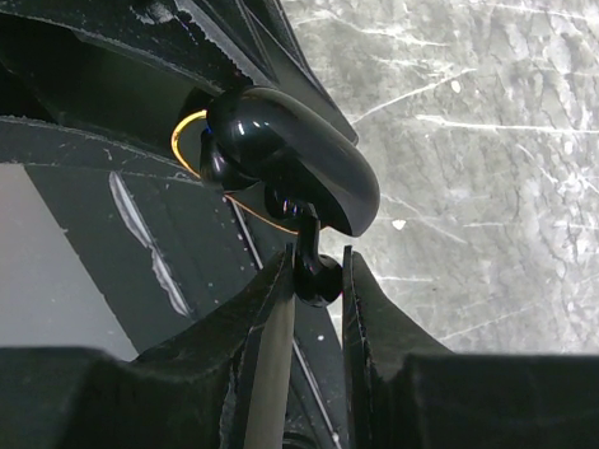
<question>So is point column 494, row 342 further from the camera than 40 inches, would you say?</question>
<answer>no</answer>
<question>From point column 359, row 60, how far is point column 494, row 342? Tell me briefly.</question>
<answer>Straight line: 10.4 inches.</answer>
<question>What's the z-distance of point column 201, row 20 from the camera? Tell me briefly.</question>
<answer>About 4.2 inches.</answer>
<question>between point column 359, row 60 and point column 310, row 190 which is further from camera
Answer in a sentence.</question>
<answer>That's point column 359, row 60.</answer>
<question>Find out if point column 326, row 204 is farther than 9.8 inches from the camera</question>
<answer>no</answer>
